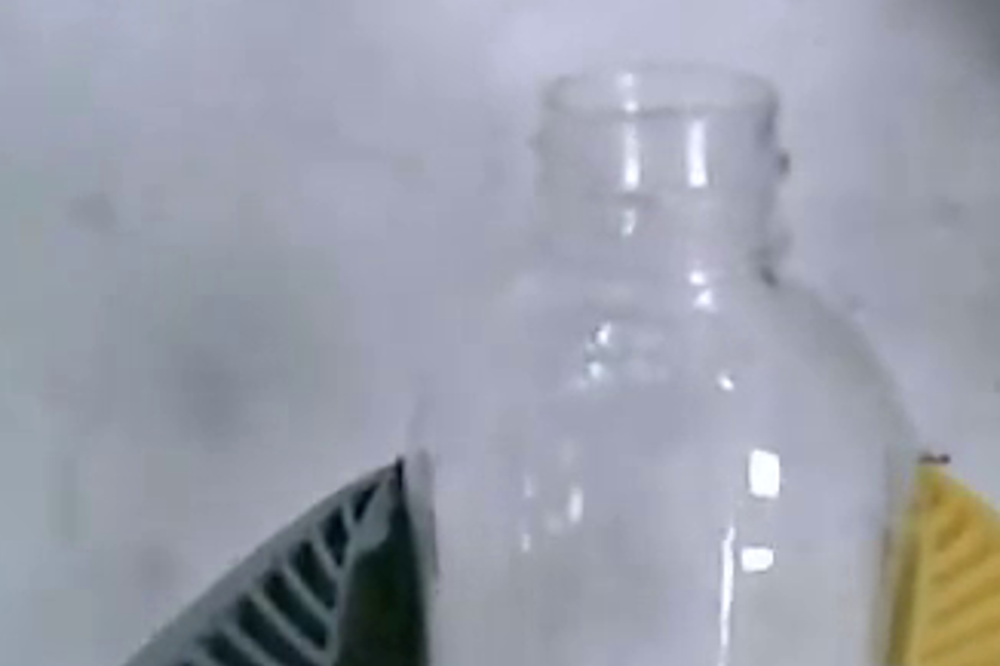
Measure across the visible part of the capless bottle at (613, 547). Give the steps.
True size ~ 4.3 cm
Endpoints: (440, 547), (891, 547)
Size in pixels = 891 - 440 = 451 px
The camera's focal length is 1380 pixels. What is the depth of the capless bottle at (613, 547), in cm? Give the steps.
Depth = focal length * true size / size in pixels = 1380 * 4.3 / 451 = 13.2 cm
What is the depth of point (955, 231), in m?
0.16
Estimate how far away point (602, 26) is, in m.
0.16
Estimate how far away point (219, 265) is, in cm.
15.5
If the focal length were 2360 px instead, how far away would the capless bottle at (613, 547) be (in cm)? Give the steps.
Depth = focal length * true size / size in pixels = 2360 * 4.3 / 451 = 22.5 cm
